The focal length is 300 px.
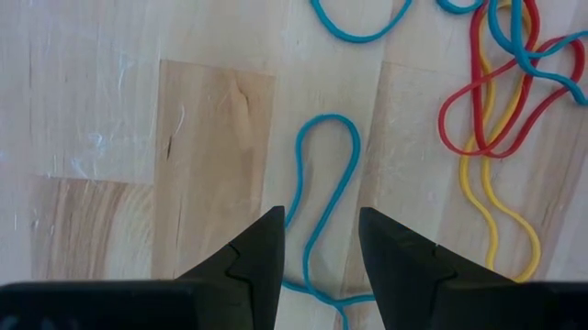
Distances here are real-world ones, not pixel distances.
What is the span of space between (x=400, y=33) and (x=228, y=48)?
0.231 feet

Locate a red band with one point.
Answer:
[478, 103]

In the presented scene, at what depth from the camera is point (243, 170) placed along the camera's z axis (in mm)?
123

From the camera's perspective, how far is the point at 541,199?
0.157m

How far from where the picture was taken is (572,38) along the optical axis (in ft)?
0.447

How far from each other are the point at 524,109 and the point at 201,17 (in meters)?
0.151

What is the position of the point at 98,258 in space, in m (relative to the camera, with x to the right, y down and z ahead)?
(-0.081, 0.037, 0.120)

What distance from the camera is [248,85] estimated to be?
0.382 ft

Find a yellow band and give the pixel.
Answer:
[501,228]

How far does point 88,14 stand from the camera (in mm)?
101

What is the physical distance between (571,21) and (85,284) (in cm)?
20.0

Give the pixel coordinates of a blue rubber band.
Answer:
[321, 198]

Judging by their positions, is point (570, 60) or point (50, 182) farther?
point (570, 60)

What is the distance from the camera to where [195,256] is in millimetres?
128

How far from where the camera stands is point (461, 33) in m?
0.128

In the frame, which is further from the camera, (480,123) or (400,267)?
(480,123)

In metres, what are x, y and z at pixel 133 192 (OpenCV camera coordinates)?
(-0.064, 0.010, 0.117)

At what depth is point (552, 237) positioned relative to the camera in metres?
0.165

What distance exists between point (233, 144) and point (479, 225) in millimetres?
130

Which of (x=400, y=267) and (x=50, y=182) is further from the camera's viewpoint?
(x=50, y=182)
